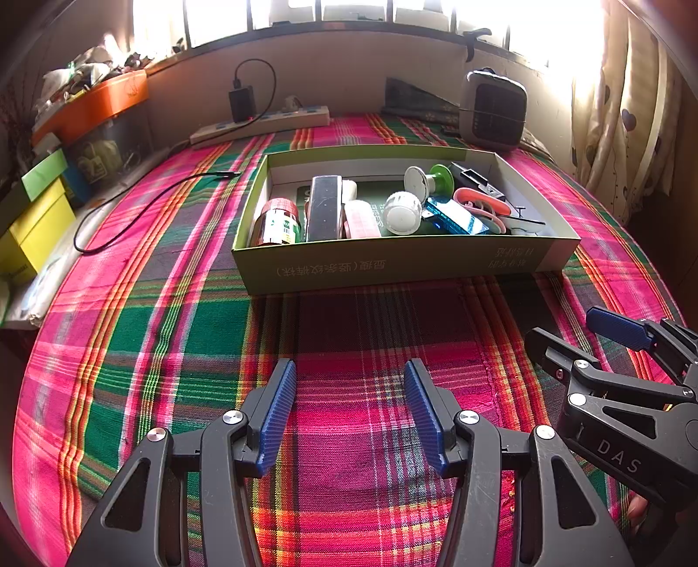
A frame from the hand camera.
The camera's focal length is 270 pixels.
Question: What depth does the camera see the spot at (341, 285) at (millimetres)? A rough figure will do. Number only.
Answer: 154

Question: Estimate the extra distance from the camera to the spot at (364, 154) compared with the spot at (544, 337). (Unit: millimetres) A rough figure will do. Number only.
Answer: 116

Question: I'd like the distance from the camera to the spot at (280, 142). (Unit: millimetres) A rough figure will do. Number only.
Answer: 339

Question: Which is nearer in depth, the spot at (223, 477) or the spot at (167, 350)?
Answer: spot at (223, 477)

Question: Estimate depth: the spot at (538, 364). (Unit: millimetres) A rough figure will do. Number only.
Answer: 117

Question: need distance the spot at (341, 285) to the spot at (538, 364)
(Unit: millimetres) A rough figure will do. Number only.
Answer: 122

